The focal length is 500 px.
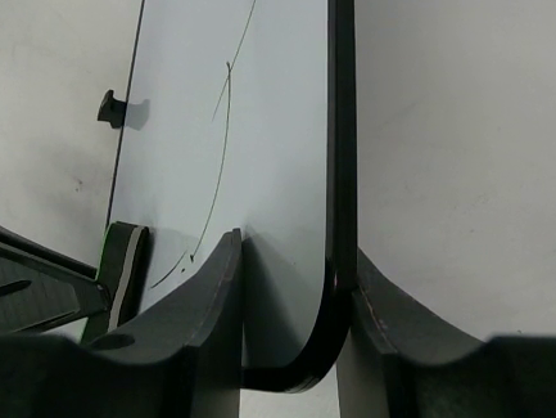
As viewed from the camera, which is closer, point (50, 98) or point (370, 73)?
point (370, 73)

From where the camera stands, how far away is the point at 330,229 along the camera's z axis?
10.6cm

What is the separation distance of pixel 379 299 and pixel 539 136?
261mm

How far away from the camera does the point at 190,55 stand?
25.7 centimetres

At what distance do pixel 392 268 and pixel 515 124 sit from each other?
4.78 inches

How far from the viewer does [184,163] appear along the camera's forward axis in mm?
227

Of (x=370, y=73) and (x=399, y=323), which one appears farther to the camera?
(x=370, y=73)

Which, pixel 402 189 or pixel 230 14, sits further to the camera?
pixel 402 189

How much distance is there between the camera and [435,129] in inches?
12.93

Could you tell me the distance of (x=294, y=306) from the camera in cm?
11.3

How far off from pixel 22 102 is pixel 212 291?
1.521 feet

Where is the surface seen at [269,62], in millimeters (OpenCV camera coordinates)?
(-3, -46, 157)

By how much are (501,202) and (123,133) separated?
0.960 ft

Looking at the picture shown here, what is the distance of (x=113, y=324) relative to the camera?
0.238 metres

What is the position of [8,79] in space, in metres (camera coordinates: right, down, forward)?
(-0.269, -0.130, 0.503)

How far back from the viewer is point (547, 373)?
0.033 meters

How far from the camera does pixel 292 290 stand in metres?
0.116
